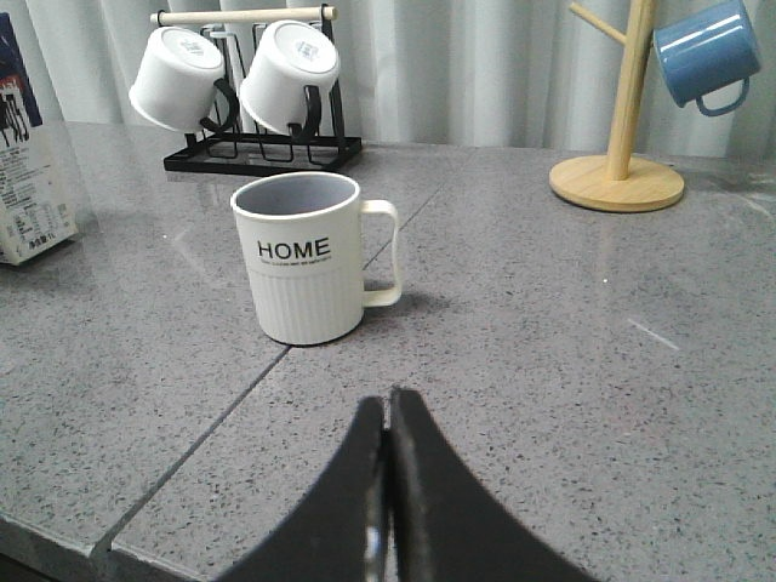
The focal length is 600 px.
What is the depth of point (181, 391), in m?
0.367
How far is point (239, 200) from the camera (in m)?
0.386
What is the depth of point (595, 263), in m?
0.478
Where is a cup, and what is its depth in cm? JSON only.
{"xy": [303, 257], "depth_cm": 36.5}
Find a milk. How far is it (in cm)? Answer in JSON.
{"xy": [34, 170], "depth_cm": 51.6}
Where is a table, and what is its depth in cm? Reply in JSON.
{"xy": [582, 340], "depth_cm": 38.9}
